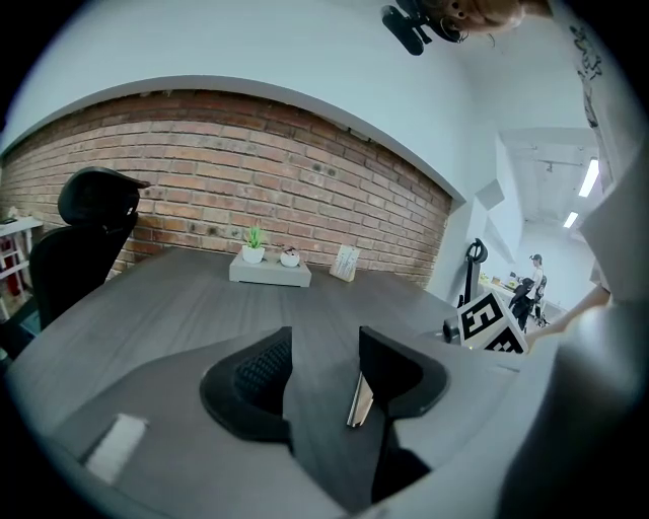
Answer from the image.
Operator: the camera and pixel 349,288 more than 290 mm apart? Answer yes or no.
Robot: yes
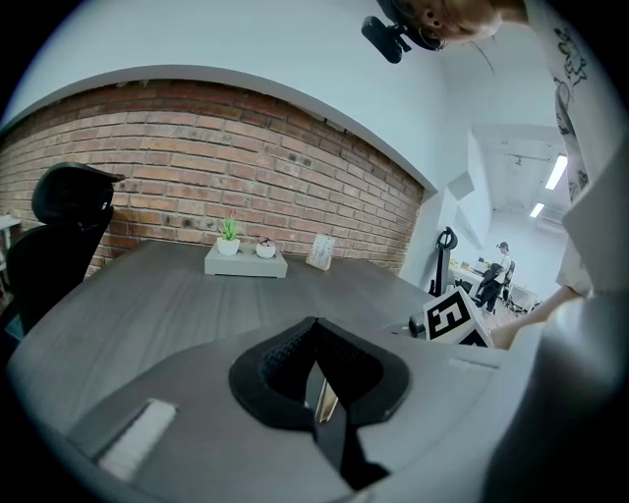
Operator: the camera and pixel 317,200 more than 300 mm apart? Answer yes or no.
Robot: yes
